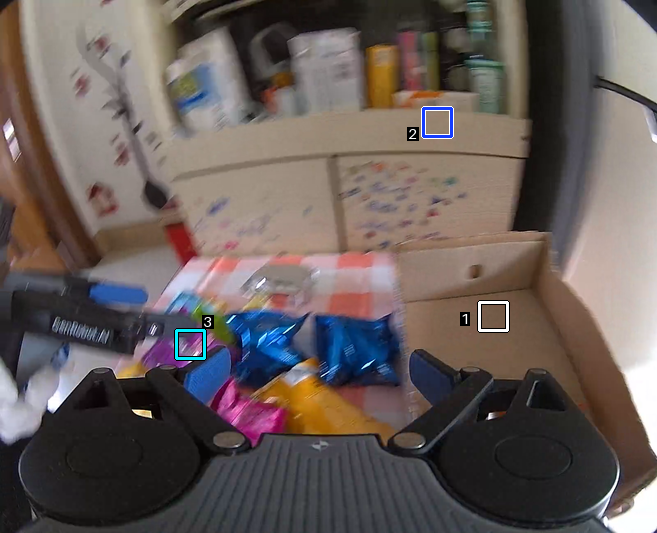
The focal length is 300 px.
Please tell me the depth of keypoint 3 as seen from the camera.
298 mm.
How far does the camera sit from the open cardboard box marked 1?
305 mm.
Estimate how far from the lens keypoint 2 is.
326 mm.
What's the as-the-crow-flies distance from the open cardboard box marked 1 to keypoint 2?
245 mm.
